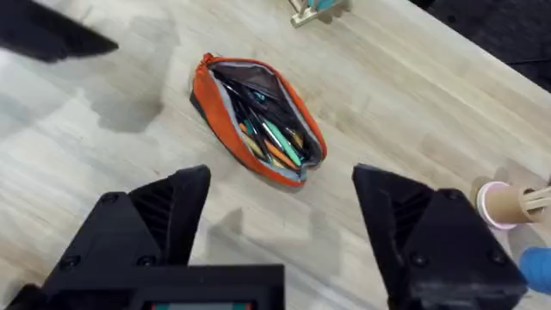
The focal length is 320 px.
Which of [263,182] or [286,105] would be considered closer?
[286,105]

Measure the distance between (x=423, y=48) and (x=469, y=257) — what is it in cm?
57.5

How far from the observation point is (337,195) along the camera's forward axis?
0.500m

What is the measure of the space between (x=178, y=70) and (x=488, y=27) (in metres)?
1.978

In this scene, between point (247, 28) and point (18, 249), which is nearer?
point (18, 249)

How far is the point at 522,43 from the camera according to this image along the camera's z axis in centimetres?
182.1

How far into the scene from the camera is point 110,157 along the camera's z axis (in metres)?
0.452

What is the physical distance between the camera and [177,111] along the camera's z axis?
0.484 metres

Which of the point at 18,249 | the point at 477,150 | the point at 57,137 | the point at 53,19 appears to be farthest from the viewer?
the point at 477,150

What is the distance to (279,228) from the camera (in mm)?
472

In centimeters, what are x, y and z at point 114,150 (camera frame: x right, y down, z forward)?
(-23.9, 0.0, 45.5)

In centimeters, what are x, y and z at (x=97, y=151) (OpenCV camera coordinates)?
(-26.0, 0.2, 45.1)

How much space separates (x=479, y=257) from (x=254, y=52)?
480mm

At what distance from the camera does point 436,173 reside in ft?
1.768

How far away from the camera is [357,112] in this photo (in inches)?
21.22

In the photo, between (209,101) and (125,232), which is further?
(209,101)

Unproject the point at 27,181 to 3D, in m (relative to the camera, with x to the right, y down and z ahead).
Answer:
(-0.342, 0.042, 0.427)

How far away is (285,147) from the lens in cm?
46.0

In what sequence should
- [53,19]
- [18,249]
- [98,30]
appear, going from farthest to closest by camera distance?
1. [98,30]
2. [18,249]
3. [53,19]

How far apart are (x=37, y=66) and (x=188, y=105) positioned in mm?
222

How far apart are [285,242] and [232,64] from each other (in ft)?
0.875

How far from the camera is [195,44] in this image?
514 millimetres

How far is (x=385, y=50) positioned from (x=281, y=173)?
320 millimetres
